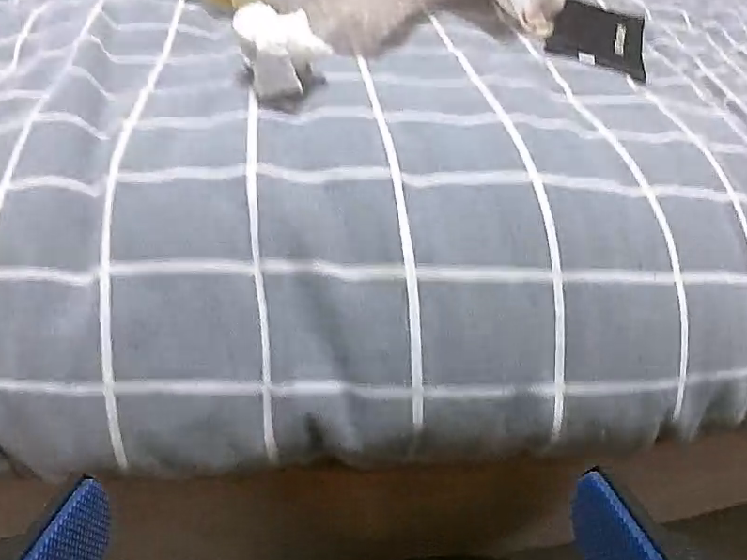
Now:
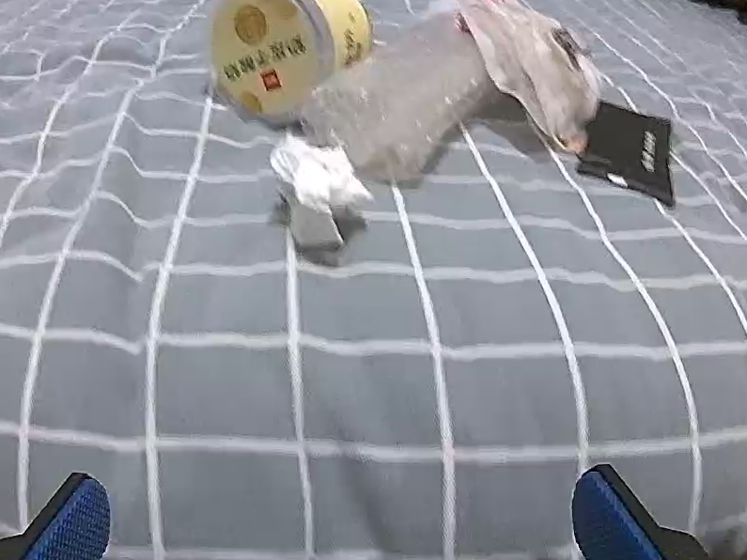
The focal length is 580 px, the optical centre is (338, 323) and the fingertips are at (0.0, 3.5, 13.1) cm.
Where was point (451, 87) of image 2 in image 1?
out of view
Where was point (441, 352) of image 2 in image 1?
[402, 178]
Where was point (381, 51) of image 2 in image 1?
out of view
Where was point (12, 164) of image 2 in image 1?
out of view
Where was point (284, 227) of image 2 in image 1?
[247, 87]
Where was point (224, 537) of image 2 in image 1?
[177, 366]
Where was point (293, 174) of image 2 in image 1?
[253, 30]
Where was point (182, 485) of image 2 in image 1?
[134, 310]
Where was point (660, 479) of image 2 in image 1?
[643, 315]
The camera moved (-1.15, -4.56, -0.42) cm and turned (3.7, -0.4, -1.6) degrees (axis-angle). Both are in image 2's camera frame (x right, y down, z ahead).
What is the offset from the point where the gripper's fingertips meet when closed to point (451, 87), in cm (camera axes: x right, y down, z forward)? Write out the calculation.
Match in image 1: out of view, so can't triangulate
Depth ≈ 28.6 cm
Right of the camera ≈ 6.0 cm
Down from the camera ≈ -12.5 cm
From the fingertips = (right, down, depth) - fingertips = (6.0, -12.5, 28.6) - (0.0, 3.5, 13.1) = (6.0, -16.0, 15.5) cm
Would closing now pinch that exact spot? no
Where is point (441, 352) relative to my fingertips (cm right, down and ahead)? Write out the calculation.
Match in image 1: (402, 178)
Lens distortion: small
With the camera's turn undone = (402, 178) rotated by (-3.7, 0.4, 1.6) degrees = (409, 219)
Disparity in y = 219 - 352 = -133 px
Pixels from centre = 219 - 323 = -104 px
Depth = (focal length × move down - pixels from centre × move ahead) / disparity = (580 × (-4.56) - (-104) × (-0.42)) / (-133) = (-2644.8 - 43.68) / (-133) = -2688.48 / (-133) = 20.2 cm
Right of the camera = (x - centre x) × depth / focal length = (441 - 338) × 20.2 / 580 = 3.6 cm
Down from the camera = (y - centre y) × depth / focal length = (352 - 323) × 20.2 / 580 = 1.0 cm
From the fingertips = (right, down, depth) - fingertips = (3.6, 1.0, 20.2) - (0.0, 3.5, 13.1) = (3.6, -2.5, 7.1) cm
Would closing now pinch that exact spot? no
